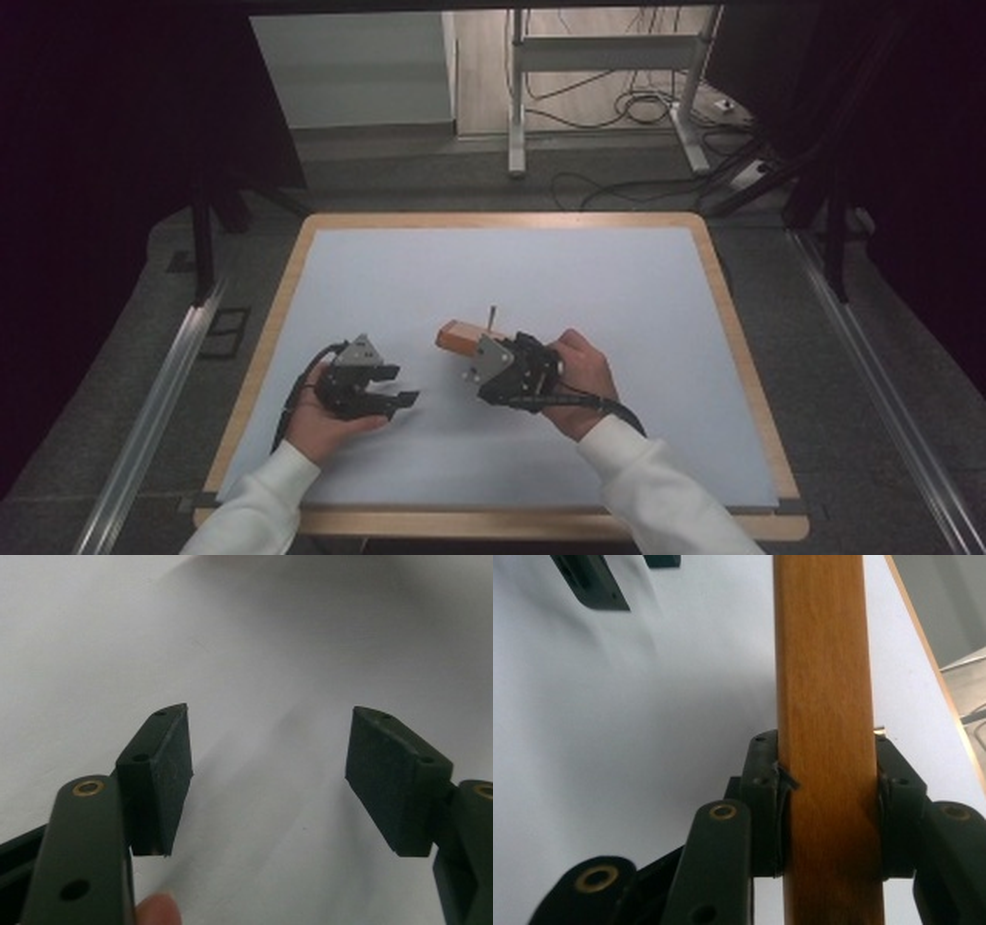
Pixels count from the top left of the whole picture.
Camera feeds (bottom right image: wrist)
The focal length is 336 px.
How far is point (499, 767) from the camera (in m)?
0.152
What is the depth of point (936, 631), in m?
1.708
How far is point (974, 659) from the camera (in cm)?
198.8
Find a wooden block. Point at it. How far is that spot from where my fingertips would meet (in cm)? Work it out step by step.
Where the fingertips would meet: at (815, 765), depth ≈ 11.2 cm
Wooden block: at (823, 709), depth ≈ 8.4 cm
Ahead = object depth - fingertip depth = 8.4 - 11.2 = -2.8 cm
Right of the fingertips ≈ 0.0 cm
Down from the fingertips ≈ -1.6 cm
Total distance = sqrt(ahead^2 + right^2 + down^2) = sqrt((-2.8)^2 + 0.0^2 + (-1.6)^2) = 3.2 cm
